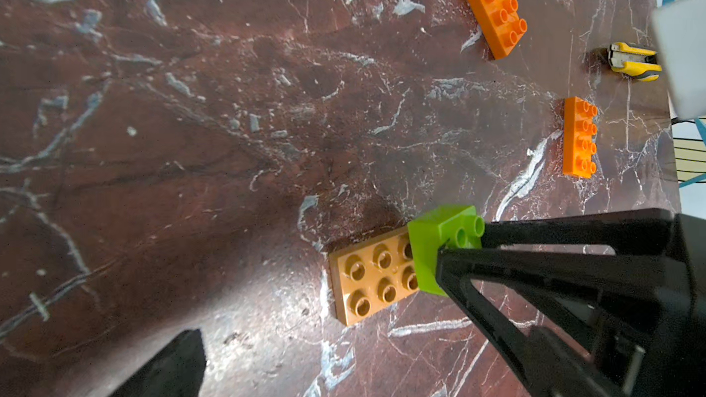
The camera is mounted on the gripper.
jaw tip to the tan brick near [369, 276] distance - 0.067 meters
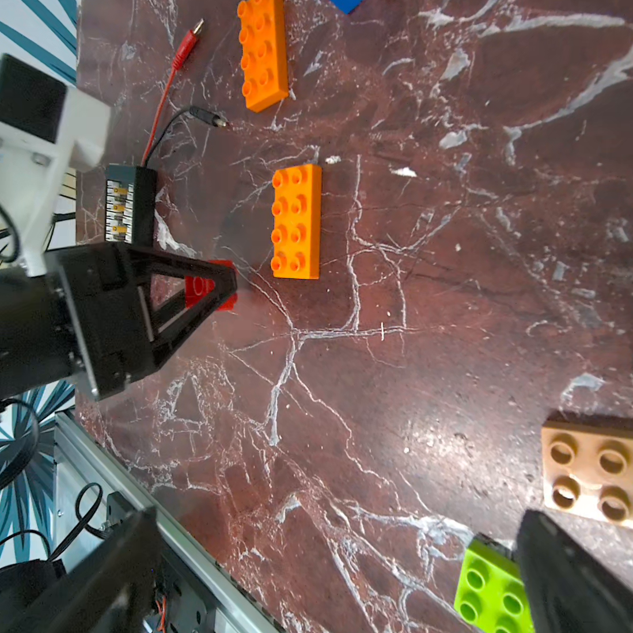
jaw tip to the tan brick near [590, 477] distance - 0.112 meters
